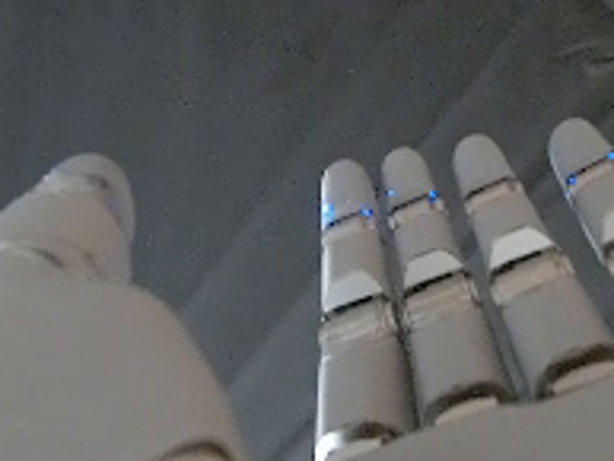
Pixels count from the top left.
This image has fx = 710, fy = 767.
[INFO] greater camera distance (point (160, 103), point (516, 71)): point (160, 103)
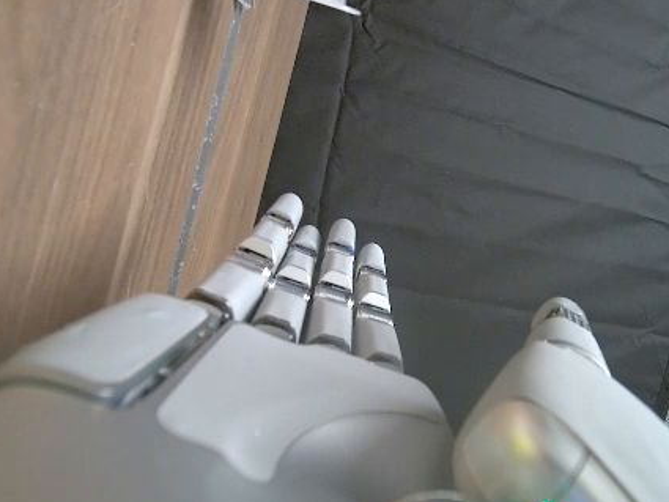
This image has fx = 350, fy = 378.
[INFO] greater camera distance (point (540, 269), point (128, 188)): point (540, 269)
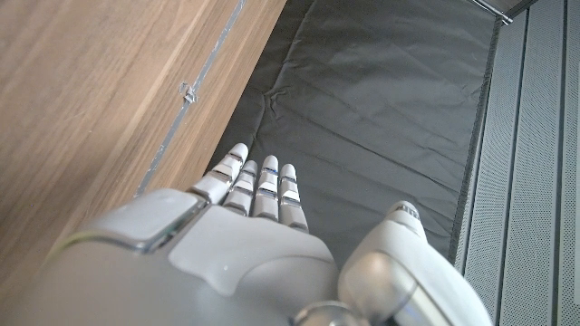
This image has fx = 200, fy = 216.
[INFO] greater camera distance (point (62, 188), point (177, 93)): point (177, 93)
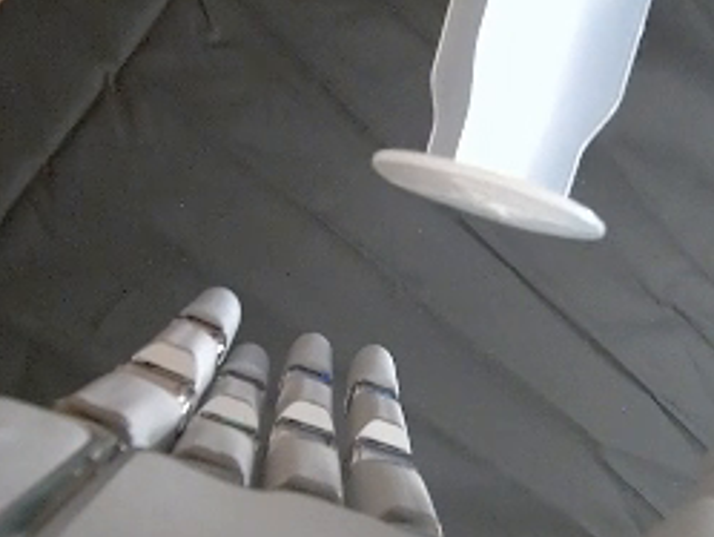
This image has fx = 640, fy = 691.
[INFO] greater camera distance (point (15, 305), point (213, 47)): point (213, 47)
